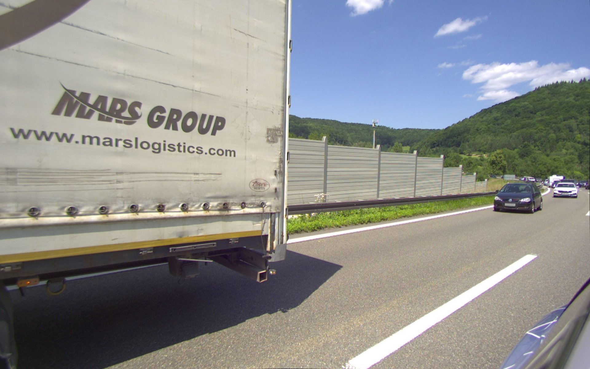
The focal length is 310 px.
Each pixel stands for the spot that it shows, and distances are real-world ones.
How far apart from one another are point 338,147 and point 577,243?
8168 mm

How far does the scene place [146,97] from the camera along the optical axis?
2.44 metres

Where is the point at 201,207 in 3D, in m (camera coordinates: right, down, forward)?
(-0.80, 0.23, 2.73)

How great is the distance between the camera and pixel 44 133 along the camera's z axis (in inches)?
79.1

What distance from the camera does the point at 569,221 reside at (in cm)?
1128

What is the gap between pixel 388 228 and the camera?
9.35 m

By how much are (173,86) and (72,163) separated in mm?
959

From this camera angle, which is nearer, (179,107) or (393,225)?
(179,107)

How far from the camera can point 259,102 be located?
3155mm

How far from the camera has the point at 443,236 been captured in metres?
8.12

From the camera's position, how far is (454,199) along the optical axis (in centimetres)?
1692

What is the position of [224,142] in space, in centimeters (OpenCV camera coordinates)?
(-63, -35, 290)

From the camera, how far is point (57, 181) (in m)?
2.06

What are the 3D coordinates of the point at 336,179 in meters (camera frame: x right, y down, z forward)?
(1.97, -0.06, 13.32)

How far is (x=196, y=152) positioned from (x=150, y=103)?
0.53 metres

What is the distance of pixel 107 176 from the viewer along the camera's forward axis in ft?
7.40

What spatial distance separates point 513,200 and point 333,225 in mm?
11044

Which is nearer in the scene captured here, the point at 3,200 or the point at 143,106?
the point at 3,200

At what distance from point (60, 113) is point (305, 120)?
225 cm

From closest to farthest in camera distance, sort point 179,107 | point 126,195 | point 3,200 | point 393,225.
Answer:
point 3,200 < point 126,195 < point 179,107 < point 393,225

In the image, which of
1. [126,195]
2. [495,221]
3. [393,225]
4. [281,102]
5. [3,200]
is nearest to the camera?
[3,200]

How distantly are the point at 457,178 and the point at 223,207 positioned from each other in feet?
78.2

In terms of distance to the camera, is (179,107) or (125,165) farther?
(179,107)
